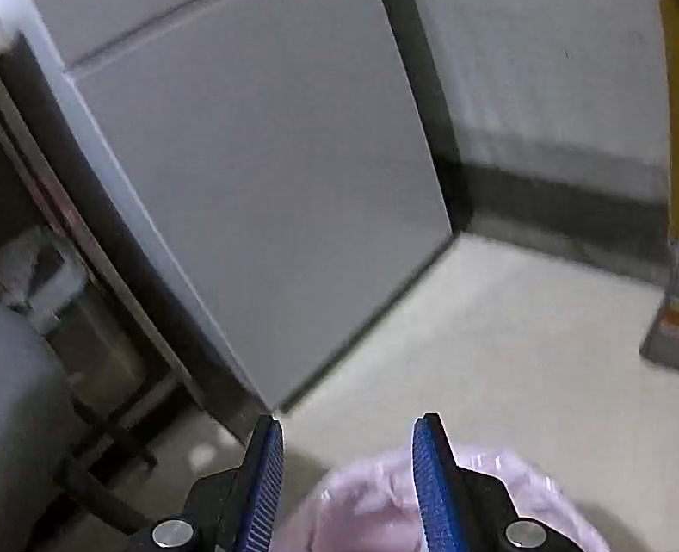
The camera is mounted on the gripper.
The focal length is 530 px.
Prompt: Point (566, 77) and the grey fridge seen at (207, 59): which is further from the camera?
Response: Point (566, 77).

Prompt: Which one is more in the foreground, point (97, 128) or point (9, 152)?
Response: Point (97, 128).

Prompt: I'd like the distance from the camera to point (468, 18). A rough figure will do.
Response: 0.80 metres.

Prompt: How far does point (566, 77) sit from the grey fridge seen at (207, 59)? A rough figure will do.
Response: 0.54 metres.

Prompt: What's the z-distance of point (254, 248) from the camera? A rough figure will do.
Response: 0.74 metres.

